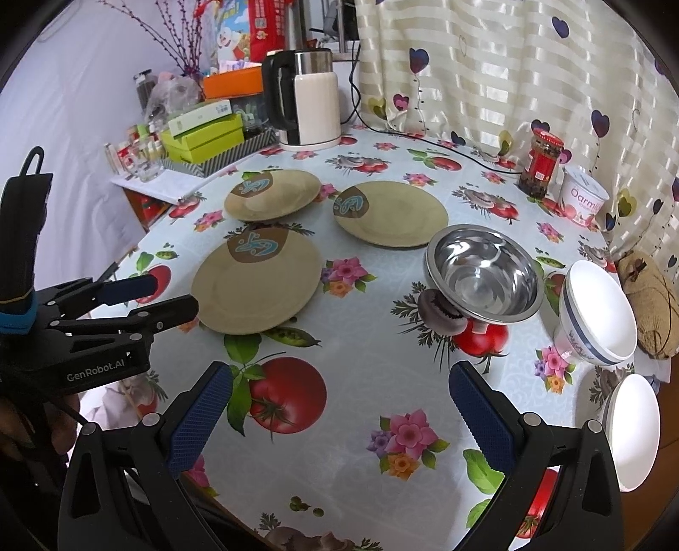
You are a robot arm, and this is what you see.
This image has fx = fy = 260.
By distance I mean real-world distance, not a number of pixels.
Please give distance of the spot at pixel (432, 96) from the spot at pixel (130, 379). Tell me briefly.
Estimated: 28.9 inches.

What's the depth to the spot at pixel (242, 229)? Tell me briefly.
13.4 inches from the camera.

For the spot at pixel (192, 429) and the spot at pixel (271, 198), whose distance to the camera is larger? Tell me briefly.
The spot at pixel (271, 198).

closest to cam between the spot at pixel (404, 454) and the spot at pixel (250, 402)? Tell me briefly.
The closer one is the spot at pixel (404, 454).

Could you work out the distance between the spot at pixel (250, 402) and the spot at pixel (404, 454)? Tell me briefly.
About 5.1 inches, straight-line.

If I drew a straight line from the spot at pixel (192, 429) to the spot at pixel (271, 198), how long would it be? Tell me briefly.
Just about 14.2 inches.

Tell me how far into the scene the spot at pixel (432, 96) sits, measured from the camera. Tell me briefly.
It's about 17.6 inches away.

Estimate depth: the spot at pixel (130, 379). Tell me briefly.
7.9 inches.

